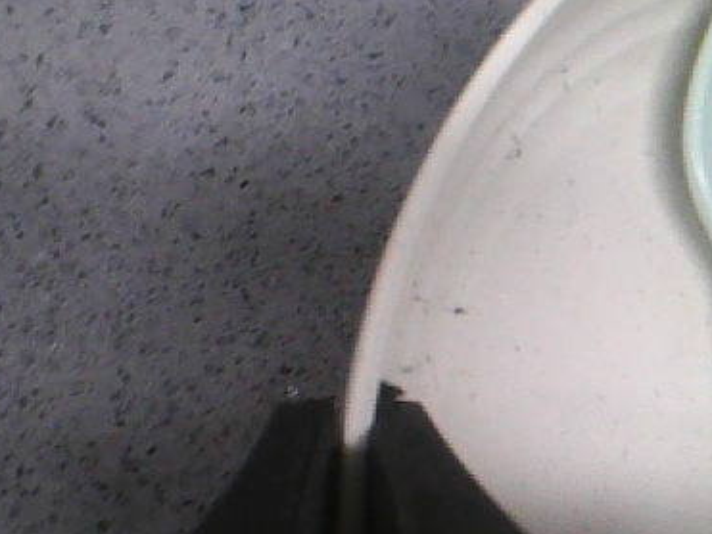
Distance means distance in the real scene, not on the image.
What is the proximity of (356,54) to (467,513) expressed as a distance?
19.4 cm

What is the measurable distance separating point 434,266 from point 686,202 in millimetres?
57

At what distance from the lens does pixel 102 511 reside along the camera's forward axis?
0.741 ft

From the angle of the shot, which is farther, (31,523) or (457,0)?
(457,0)

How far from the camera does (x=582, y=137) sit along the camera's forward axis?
0.161 meters

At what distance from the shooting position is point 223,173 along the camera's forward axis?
0.250 meters

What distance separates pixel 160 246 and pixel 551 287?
11.9cm

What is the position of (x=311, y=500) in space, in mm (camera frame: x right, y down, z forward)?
(-5, 24, 97)

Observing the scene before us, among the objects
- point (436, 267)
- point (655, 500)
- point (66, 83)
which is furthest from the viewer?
point (66, 83)

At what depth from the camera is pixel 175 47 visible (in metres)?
0.254

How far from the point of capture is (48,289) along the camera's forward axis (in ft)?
0.766

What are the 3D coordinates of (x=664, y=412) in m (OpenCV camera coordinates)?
(0.055, 0.026, 0.168)

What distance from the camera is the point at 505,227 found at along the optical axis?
0.501 ft

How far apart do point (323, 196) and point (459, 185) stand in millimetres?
113

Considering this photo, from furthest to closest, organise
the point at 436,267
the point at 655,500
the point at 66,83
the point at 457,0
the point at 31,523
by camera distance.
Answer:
the point at 457,0 → the point at 66,83 → the point at 31,523 → the point at 655,500 → the point at 436,267

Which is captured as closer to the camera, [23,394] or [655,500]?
[655,500]

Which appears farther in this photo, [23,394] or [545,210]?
[23,394]

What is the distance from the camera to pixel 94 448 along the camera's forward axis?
0.228m

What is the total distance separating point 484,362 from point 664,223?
0.046 m

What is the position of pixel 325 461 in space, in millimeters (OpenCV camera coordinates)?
(-3, 22, 107)

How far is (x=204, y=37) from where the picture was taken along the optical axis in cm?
25.6

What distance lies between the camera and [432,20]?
0.273 meters

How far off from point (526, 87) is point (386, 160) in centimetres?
11.4
